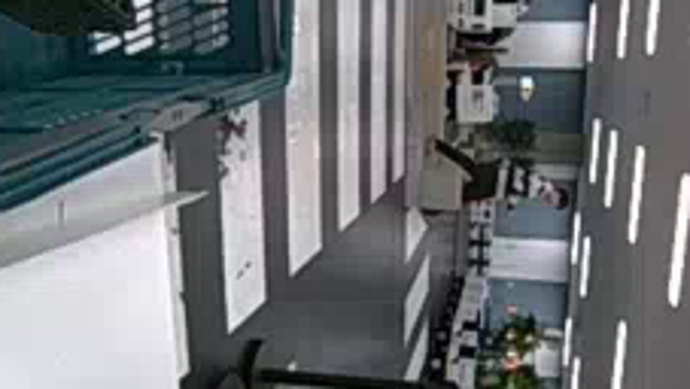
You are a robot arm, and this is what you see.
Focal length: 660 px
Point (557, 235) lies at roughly 12.21 m from the camera.
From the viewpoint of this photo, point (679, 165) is 6.21 m away.
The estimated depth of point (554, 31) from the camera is 11.99 m.
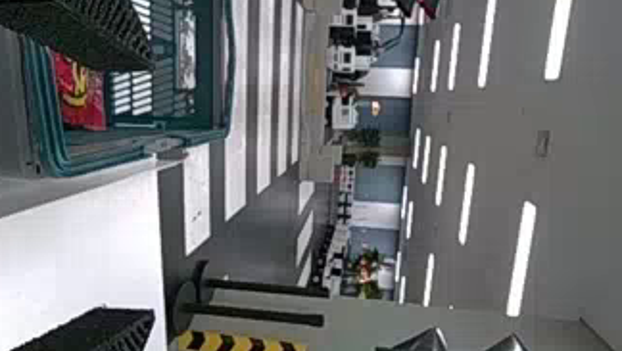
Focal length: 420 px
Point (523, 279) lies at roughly 3.99 m from the camera.
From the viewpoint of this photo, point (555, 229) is 3.46 m away.
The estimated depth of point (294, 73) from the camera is 5.84 m.
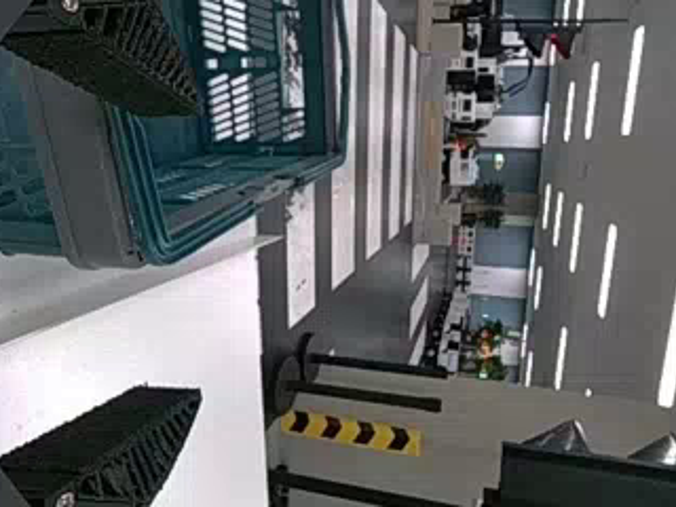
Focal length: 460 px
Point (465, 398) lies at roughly 2.80 m from the camera.
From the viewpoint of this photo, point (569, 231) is 8.41 m away.
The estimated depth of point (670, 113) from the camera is 4.12 m.
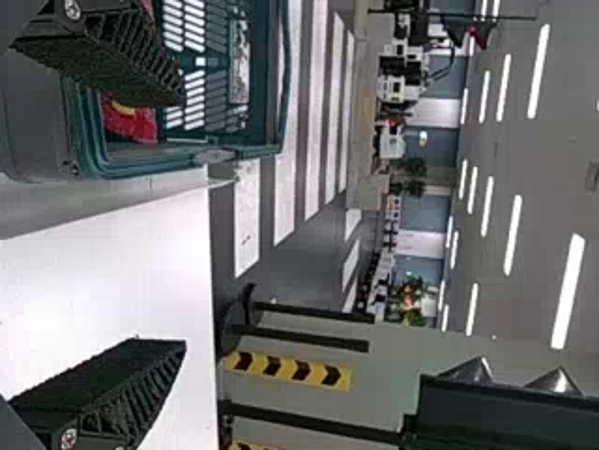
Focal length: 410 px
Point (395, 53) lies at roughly 8.33 m from the camera.
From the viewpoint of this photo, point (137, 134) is 0.42 m away.
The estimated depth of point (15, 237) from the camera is 0.32 m.
